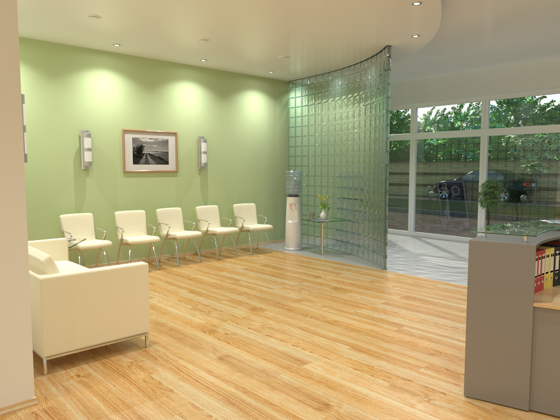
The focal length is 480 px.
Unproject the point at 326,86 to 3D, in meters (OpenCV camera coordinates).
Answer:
(0.89, -2.35, 9.20)

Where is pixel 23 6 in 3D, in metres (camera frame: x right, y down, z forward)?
(-2.87, -2.27, 5.43)

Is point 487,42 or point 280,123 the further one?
point 280,123

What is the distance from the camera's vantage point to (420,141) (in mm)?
10874

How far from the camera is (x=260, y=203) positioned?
32.0 ft

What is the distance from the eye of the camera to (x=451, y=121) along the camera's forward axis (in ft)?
33.8

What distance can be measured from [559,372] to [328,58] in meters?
6.14

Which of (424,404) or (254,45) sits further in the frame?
(254,45)

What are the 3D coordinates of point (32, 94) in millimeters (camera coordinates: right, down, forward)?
(-3477, -1625, 6814)

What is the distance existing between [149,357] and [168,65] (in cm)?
563

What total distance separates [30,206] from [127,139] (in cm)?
179

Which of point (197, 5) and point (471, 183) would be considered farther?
point (471, 183)

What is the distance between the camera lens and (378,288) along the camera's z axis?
6.28 m

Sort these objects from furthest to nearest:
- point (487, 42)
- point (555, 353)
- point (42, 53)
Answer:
1. point (487, 42)
2. point (42, 53)
3. point (555, 353)

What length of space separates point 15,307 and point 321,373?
2175mm

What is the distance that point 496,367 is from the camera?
317cm

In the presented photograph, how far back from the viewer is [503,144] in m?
9.53

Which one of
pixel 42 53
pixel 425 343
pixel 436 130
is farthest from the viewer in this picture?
pixel 436 130

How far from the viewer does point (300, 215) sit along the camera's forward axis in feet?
30.3

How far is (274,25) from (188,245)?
4216mm

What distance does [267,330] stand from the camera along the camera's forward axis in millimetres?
4667

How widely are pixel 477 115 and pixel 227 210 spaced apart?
17.7 feet

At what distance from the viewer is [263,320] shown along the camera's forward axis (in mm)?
4968
